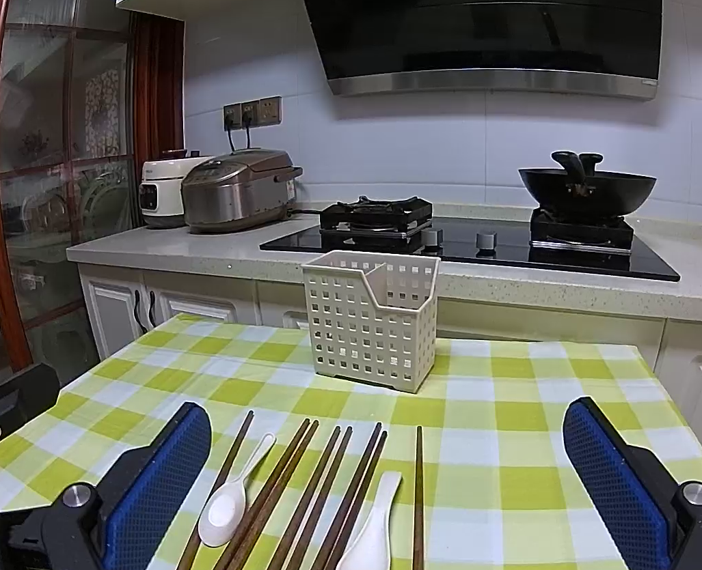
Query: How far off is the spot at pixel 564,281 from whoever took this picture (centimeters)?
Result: Depth: 56.5 centimeters.
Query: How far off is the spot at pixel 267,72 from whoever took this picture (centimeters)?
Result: Depth: 132.0 centimeters.
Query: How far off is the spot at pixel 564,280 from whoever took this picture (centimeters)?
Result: Depth: 57.3 centimeters.
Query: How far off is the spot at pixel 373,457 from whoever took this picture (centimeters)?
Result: Depth: 38.0 centimeters.
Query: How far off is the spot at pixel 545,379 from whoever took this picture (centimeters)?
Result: Depth: 49.0 centimeters.
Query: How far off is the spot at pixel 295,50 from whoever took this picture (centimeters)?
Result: Depth: 125.2 centimeters.
